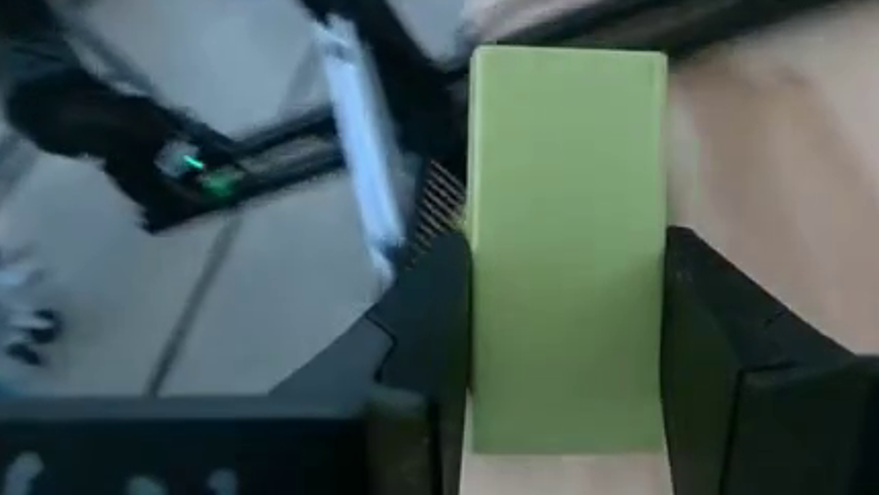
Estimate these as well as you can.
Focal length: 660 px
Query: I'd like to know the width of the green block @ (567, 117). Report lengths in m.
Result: It's about 0.027 m across.
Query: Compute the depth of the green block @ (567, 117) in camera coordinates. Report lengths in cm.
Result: 9.6 cm or so.
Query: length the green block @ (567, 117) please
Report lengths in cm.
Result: around 5.7 cm
